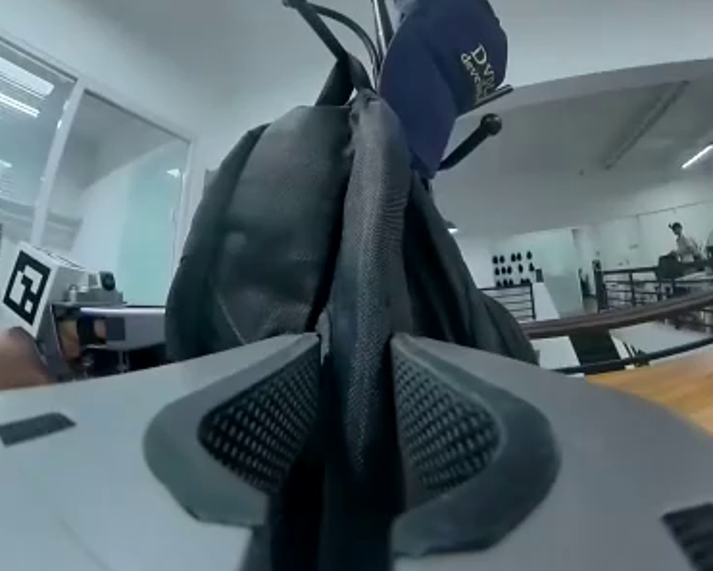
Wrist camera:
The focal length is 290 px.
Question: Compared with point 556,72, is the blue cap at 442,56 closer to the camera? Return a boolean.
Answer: true

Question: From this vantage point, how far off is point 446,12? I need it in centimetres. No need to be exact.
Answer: 17cm from the camera.

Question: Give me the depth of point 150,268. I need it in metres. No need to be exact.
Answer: 2.00m.

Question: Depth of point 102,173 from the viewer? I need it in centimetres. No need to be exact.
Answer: Looks like 144cm.

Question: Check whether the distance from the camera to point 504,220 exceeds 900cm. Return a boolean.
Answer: false

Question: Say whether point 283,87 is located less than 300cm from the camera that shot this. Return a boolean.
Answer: true

